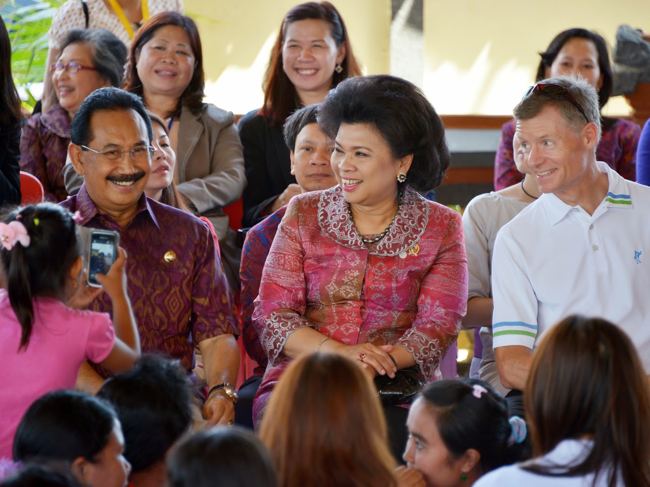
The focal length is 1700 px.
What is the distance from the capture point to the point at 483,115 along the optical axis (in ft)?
39.5

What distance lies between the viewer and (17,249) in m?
4.18

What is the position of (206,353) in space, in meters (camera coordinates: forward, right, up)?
(5.23, -0.36, -0.34)

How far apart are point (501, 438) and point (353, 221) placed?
1.27 m

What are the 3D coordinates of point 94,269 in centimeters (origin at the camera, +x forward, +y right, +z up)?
(449, -61, -7)

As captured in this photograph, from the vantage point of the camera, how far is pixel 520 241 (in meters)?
5.22

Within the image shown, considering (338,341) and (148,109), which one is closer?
(338,341)

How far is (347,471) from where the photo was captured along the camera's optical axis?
3.34 metres

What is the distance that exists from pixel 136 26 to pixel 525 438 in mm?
4720

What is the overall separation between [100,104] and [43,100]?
2675 mm

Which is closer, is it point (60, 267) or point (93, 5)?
point (60, 267)

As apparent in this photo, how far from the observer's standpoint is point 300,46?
24.9 feet

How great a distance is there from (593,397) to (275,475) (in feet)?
2.45

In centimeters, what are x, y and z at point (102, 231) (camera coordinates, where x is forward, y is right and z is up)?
(455, -59, 3)

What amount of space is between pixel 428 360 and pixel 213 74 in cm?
865

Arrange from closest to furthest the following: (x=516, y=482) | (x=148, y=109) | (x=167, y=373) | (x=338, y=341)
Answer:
1. (x=516, y=482)
2. (x=167, y=373)
3. (x=338, y=341)
4. (x=148, y=109)

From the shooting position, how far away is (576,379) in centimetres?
336

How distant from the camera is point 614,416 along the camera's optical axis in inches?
131

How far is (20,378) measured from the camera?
4.11 m

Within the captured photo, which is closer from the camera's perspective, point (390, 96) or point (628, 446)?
point (628, 446)

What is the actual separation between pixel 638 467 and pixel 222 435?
2.95ft

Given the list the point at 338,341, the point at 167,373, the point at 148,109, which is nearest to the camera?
the point at 167,373

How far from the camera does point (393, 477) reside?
11.3ft
